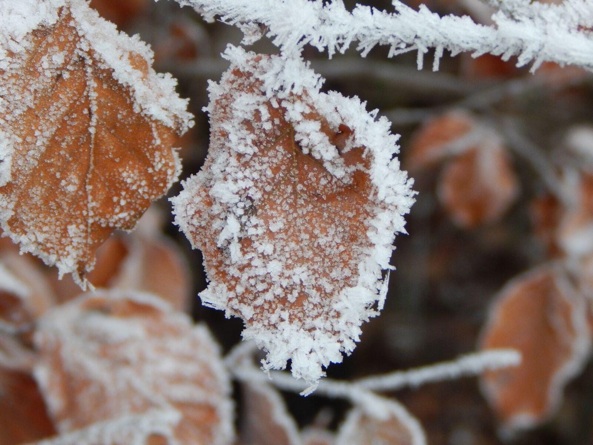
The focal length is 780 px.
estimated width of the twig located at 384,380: 3 mm
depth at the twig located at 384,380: 176 mm
